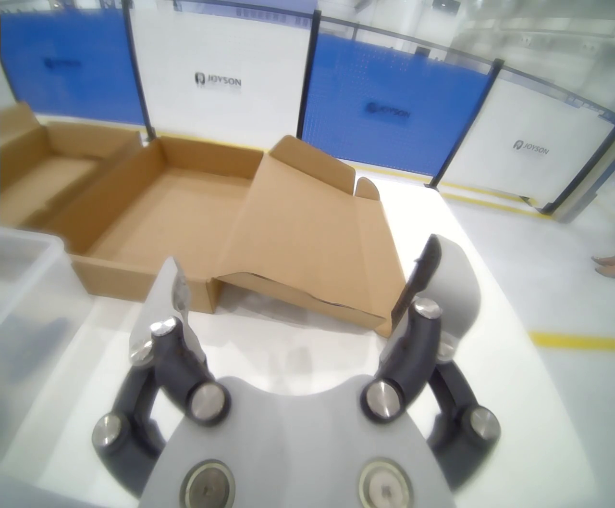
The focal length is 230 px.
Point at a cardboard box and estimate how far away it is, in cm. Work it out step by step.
Location: (282, 224)
Edges: (74, 200), (393, 243)
Apparent size = √((393 − 74)² + (243 − 200)²) = 322 px
Real size ≈ 49.2 cm
Depth = focal length × real size ÷ apparent size = 230 × 49.2 ÷ 322 = 35.1 cm
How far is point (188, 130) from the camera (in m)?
2.279
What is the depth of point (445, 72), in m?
1.783
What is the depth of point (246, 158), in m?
0.469
